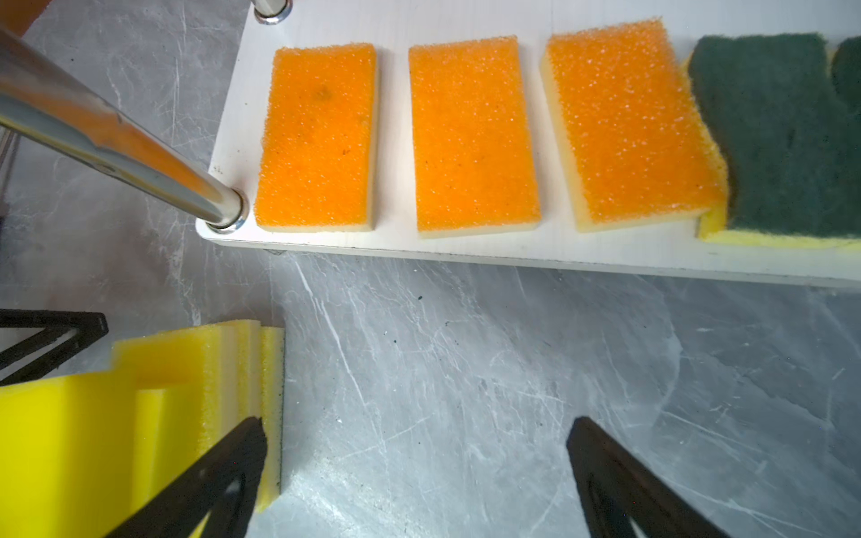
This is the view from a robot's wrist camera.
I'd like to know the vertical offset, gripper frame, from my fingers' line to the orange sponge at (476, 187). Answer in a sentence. To line the gripper up with the orange sponge at (476, 187) in its own frame, it must move 0.048 m up.
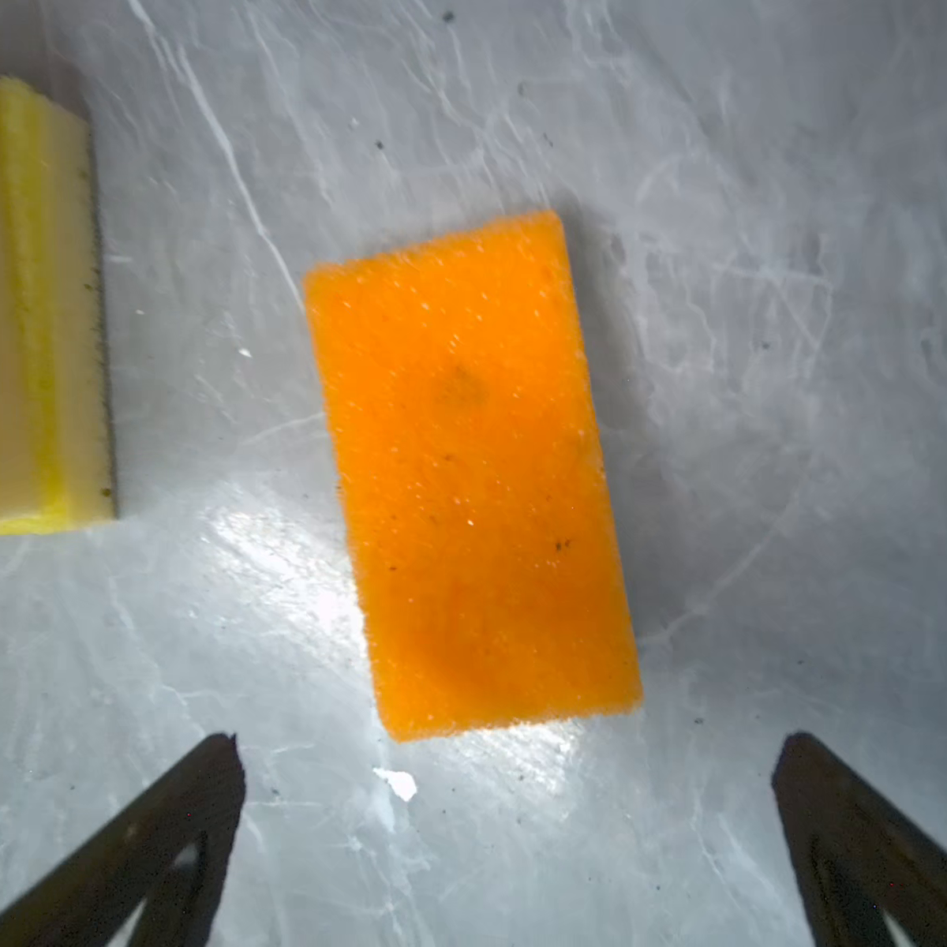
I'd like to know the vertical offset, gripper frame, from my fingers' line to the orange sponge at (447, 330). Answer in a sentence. To line the gripper up with the orange sponge at (447, 330) in its own frame, it must move 0.057 m up.
